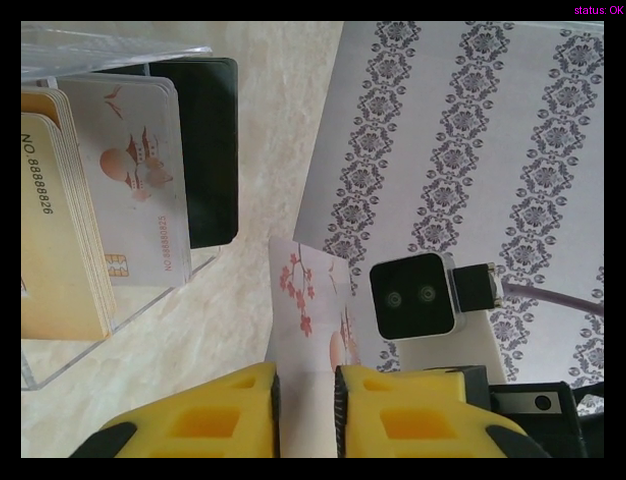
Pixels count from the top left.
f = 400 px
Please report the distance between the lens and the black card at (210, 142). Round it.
Depth: 17 centimetres.

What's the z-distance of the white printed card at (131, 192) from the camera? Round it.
15 centimetres.

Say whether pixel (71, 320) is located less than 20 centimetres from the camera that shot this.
Yes

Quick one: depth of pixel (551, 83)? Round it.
It's 59 centimetres away.

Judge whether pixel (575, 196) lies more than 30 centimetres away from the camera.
Yes

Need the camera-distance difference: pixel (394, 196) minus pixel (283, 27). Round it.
Just about 26 centimetres.

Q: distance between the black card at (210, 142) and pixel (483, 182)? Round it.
The distance is about 54 centimetres.

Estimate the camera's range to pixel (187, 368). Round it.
That's 36 centimetres.

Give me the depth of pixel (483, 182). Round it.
Close to 61 centimetres.

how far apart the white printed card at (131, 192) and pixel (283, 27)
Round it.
~30 centimetres

